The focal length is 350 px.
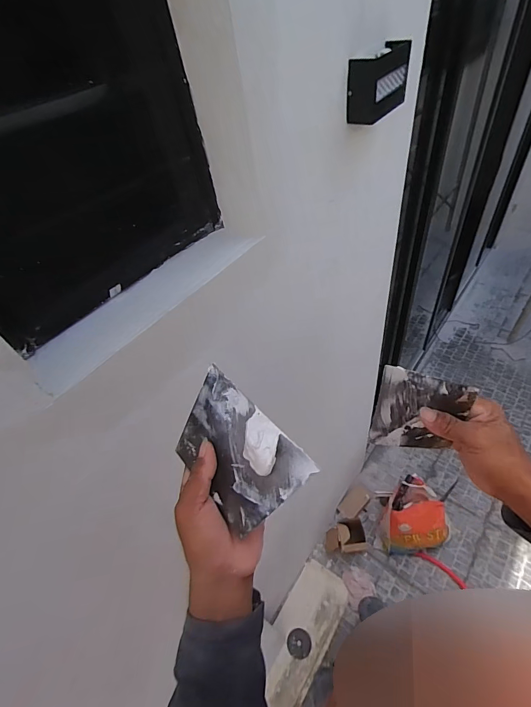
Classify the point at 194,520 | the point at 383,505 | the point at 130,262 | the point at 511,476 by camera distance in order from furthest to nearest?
the point at 383,505
the point at 130,262
the point at 511,476
the point at 194,520

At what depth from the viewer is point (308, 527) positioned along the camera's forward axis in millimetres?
1794

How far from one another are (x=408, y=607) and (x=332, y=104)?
6.743 feet

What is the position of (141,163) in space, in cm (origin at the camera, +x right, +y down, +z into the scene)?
(-16.6, -25.6, 47.5)

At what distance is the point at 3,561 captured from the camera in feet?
0.80

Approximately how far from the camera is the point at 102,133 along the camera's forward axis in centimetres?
43.3

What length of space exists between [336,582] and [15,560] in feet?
6.32

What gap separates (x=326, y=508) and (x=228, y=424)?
177.7 centimetres

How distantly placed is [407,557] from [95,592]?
1.91 m

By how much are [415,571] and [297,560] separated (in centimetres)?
61.9

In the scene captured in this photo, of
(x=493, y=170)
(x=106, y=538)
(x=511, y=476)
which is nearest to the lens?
(x=511, y=476)

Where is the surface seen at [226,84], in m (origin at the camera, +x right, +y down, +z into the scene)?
(-0.043, -0.294, 0.385)

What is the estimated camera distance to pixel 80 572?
36.2 cm

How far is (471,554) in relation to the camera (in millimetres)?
1809

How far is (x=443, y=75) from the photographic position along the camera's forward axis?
1.02 meters

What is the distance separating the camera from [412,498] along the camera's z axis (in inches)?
73.78

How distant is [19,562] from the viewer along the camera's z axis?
0.869 feet

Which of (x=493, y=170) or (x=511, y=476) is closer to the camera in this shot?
(x=511, y=476)

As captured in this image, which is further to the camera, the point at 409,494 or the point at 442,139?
the point at 409,494

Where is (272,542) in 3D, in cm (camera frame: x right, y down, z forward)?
(3.1, 88.8, 165.7)

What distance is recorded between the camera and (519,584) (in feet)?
5.66

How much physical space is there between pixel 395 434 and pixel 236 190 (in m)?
0.39
